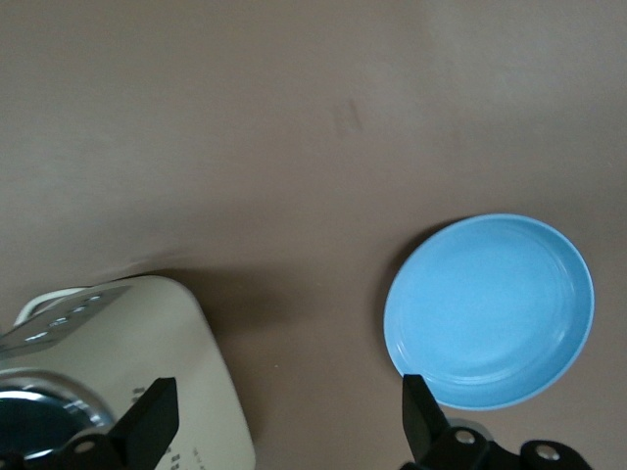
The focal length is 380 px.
[request] Panning which way, left or right, would be a mistake if you want the cream toaster at (118, 363) centred in the shot?
A) left
B) right
[reply] B
[request] In the camera image, does the cream toaster at (118, 363) fail to be on the gripper's right?
A) no
B) yes
[reply] B
